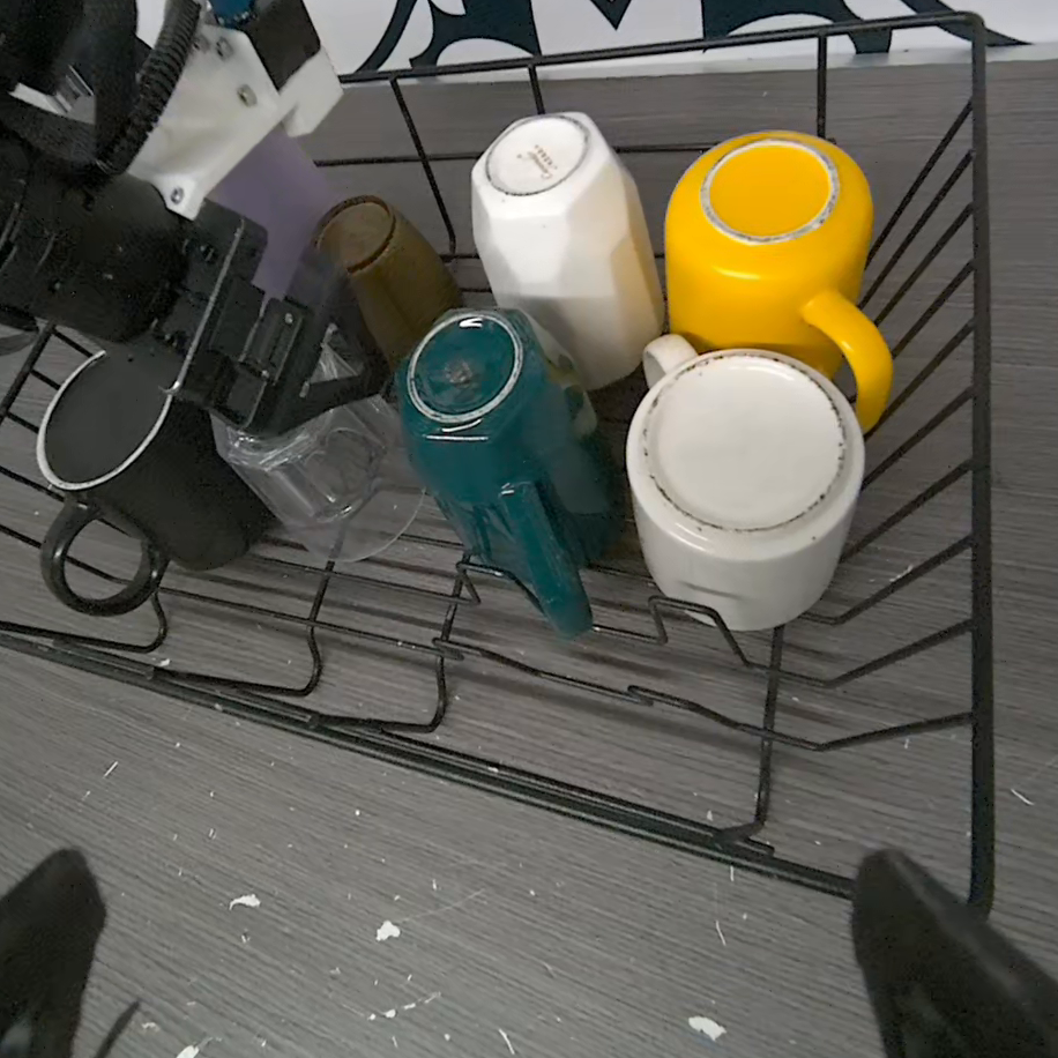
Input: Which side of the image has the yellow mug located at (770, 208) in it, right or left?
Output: Right.
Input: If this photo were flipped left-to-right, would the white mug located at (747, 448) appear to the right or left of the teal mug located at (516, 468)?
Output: Left.
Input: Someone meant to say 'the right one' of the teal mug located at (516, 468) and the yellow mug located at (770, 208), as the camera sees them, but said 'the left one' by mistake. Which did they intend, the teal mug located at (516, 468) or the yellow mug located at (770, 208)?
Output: The yellow mug.
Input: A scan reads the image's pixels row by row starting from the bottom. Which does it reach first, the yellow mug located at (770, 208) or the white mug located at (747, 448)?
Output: The white mug.
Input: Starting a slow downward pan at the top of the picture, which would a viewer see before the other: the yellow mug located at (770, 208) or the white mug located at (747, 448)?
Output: The yellow mug.
